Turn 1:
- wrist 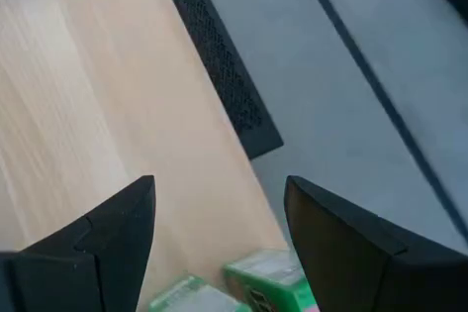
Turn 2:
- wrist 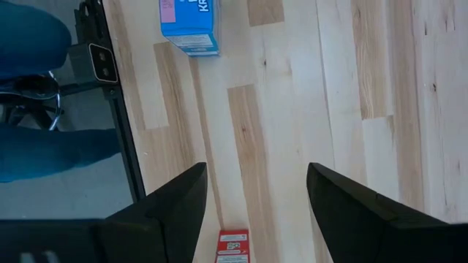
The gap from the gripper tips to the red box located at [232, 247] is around 23.6 cm.
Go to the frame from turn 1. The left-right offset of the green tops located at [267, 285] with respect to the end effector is 3.4 cm right.
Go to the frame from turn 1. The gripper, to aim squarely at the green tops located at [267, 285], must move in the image down.
